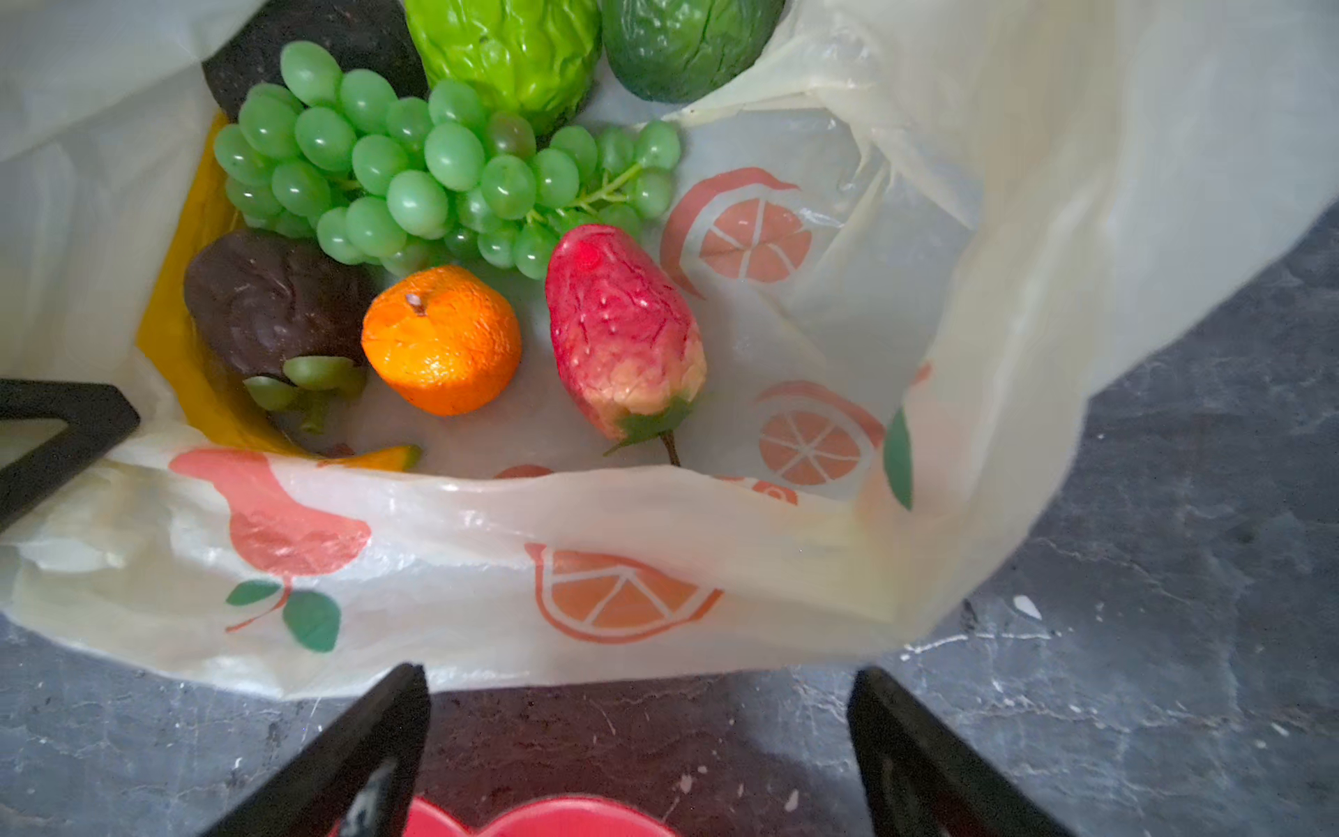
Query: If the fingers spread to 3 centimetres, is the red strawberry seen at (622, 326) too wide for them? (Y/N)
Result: Y
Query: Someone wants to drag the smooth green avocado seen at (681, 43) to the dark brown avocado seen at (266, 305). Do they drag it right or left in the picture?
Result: left
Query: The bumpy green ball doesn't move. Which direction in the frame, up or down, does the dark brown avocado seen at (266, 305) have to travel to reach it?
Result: up
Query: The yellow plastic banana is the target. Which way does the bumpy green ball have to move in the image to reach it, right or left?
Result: left
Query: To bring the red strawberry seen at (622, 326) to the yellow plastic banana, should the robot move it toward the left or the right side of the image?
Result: left
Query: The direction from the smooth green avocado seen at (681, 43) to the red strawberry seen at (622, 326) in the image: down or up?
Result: down
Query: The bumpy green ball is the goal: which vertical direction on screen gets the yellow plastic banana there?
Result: up
